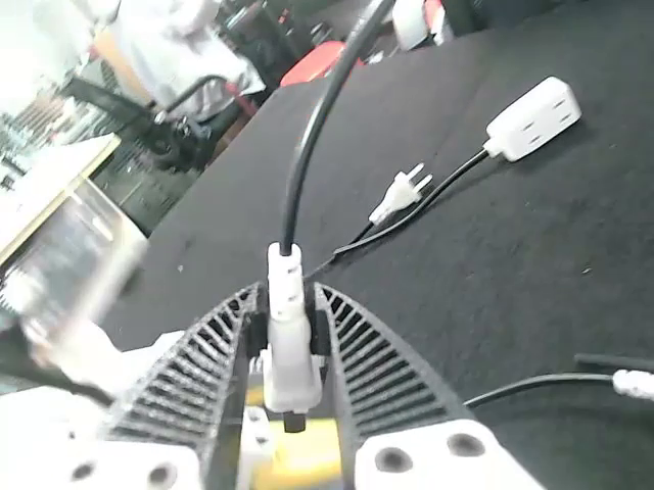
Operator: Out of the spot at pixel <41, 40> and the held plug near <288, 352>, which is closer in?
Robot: The held plug near <288, 352>
